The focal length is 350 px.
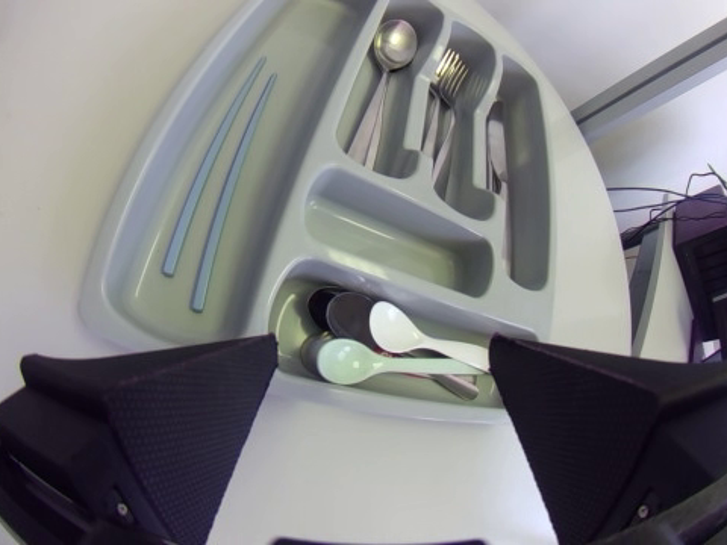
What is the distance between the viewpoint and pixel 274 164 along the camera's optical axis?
0.686ft

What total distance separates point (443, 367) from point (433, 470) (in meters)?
0.076

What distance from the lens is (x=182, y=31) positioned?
197 millimetres

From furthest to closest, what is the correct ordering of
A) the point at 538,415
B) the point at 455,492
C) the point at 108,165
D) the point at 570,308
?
the point at 570,308
the point at 455,492
the point at 108,165
the point at 538,415

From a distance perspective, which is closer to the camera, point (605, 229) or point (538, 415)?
point (538, 415)

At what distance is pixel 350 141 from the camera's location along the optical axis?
0.236m

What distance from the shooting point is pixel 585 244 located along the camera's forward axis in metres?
0.361

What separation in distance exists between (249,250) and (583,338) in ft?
1.116

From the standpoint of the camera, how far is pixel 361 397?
6.52 inches

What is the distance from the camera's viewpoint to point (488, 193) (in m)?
0.232

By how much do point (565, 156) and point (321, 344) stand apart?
424mm

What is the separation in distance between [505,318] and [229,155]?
0.673ft

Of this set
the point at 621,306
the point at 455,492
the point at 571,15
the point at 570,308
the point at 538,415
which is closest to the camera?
the point at 538,415

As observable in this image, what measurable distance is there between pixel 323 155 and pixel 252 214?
0.057 m

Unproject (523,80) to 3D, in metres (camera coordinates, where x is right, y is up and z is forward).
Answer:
(0.173, 0.210, 0.306)

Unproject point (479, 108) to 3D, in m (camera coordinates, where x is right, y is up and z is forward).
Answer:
(0.104, 0.150, 0.276)

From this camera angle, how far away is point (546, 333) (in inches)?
8.86

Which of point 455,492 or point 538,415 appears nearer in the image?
point 538,415

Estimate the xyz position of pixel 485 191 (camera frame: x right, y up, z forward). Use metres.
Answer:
(0.088, 0.059, 0.235)

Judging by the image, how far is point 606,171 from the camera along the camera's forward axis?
0.870 m

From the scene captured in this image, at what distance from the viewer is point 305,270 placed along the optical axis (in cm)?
17.1

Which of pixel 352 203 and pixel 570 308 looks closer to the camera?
pixel 352 203

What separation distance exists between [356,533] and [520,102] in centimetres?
42.1
